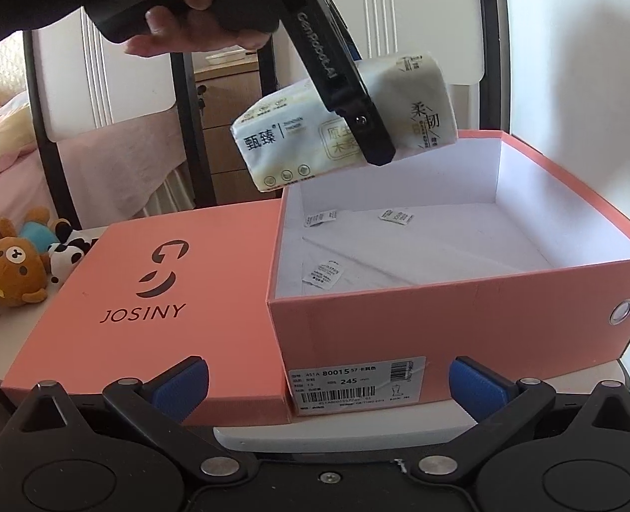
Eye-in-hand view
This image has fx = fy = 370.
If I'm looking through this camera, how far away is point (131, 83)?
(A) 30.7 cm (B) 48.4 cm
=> B
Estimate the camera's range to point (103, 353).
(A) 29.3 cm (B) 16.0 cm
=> A
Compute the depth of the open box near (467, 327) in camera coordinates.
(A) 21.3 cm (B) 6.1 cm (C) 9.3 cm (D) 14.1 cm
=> A
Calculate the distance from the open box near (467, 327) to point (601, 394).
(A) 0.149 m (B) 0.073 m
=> A
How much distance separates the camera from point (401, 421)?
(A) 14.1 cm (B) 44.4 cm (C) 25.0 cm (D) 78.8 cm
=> C
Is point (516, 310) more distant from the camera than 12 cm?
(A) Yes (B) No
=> A
